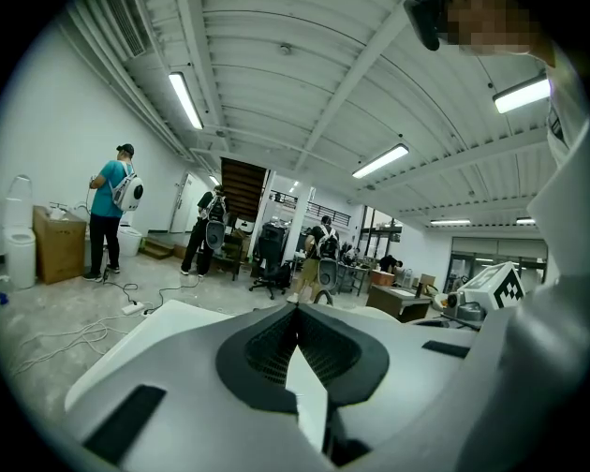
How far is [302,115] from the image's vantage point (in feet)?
5.470

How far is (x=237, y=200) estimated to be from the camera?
13.842 ft

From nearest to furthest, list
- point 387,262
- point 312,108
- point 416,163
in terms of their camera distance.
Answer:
point 312,108 < point 416,163 < point 387,262

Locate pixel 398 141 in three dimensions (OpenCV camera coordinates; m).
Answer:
(1.515, -1.373, 1.566)

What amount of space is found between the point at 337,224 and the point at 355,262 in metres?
2.154

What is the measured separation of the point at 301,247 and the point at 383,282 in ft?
8.287

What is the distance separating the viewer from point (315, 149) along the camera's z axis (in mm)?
2392

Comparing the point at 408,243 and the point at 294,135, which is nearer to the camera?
the point at 294,135

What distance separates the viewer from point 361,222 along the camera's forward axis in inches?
205.22

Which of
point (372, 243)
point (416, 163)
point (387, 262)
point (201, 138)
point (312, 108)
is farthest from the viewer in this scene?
point (372, 243)

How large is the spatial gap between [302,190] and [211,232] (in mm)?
2154

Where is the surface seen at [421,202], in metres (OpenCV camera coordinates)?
(3.296, -0.859, 2.907)

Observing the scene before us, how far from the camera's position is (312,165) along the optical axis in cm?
300.7

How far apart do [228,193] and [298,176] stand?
2.244 metres

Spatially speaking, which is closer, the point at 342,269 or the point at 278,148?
the point at 278,148

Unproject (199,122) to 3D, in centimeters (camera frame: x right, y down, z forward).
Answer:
(-144.3, -174.0, 154.8)

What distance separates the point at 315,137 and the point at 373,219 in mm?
4235

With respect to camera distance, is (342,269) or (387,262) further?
(387,262)

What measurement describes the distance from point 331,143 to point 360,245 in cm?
418.4

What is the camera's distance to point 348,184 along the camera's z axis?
3447mm

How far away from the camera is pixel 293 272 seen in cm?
309.2

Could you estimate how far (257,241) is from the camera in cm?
328.1

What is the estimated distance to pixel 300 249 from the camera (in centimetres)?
347.5
